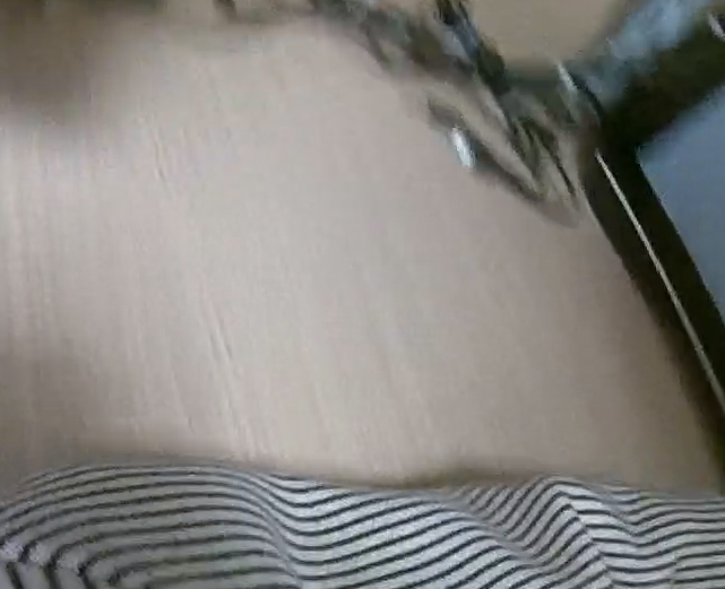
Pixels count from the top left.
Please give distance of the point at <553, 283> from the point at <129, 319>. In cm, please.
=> My estimate is 23.9 cm.
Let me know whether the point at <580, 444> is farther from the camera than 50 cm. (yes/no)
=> no
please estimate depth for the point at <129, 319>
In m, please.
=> Roughly 0.240 m from the viewpoint.
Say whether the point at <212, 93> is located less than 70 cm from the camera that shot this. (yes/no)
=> yes
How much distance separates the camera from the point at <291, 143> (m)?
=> Roughly 0.346 m.
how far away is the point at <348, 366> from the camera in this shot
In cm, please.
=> Close to 28.8 cm.
